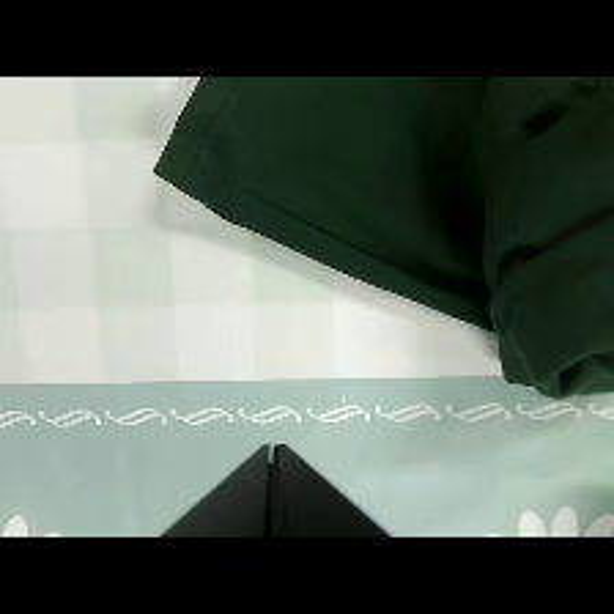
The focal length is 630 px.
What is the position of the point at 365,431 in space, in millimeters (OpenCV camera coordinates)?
(54, 49, 342)

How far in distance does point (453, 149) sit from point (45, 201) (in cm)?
20.4

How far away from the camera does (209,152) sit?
305 millimetres

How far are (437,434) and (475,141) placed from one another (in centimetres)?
15.1

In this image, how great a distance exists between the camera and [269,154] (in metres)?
0.306

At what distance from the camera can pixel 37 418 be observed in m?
0.349

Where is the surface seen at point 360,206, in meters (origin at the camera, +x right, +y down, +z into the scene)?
(0.046, -0.066, 0.308)

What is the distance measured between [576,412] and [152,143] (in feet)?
0.854

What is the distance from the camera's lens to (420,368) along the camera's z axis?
331 mm

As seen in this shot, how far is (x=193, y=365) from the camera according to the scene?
338 mm

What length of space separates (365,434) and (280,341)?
2.73 inches

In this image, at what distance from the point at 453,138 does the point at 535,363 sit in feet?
0.371

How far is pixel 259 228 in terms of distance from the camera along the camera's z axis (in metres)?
0.314

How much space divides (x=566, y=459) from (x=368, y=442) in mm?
106

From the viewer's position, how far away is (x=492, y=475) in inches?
13.52

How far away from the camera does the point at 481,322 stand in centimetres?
32.3

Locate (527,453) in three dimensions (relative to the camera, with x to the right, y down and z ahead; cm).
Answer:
(14.1, 6.1, 33.9)

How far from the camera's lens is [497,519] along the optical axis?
1.147 ft
